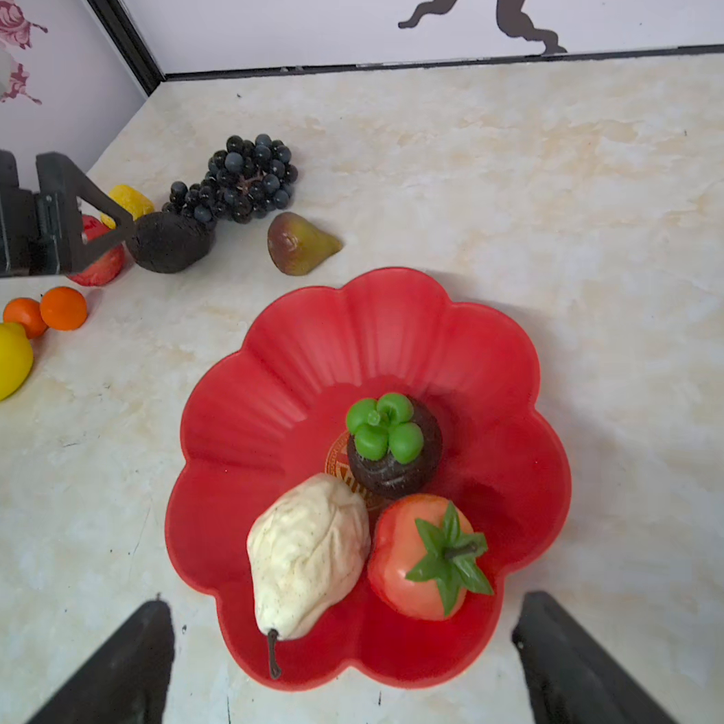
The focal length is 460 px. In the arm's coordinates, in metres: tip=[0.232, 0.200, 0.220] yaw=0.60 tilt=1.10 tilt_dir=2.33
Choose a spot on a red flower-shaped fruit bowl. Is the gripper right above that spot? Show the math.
Red flower-shaped fruit bowl: pixel (369, 338)
Going straight down, the gripper lands at: (450, 673)
Error right in the picture ≈ -0.039 m
Error up in the picture ≈ 0.208 m
Picture right, in the arm's axes = (cos(yaw), sin(yaw)) = (cos(0.60), sin(0.60)) = (0.825, 0.565)
Picture up, in the arm's axes = (-sin(yaw), cos(yaw)) = (-0.565, 0.825)
Move = error right × picture right + error up × picture up = -0.039 × (0.825, 0.565) + 0.208 × (-0.565, 0.825) = (-0.150, 0.150) m
Target = tip + move = (0.232, 0.200) + (-0.150, 0.150) = (0.082, 0.350) m
Distance to move = √((-0.150)² + 0.150²) = 0.212 m
Lined up (within 0.02 m)? 0.212 ≥ 0.02, so no
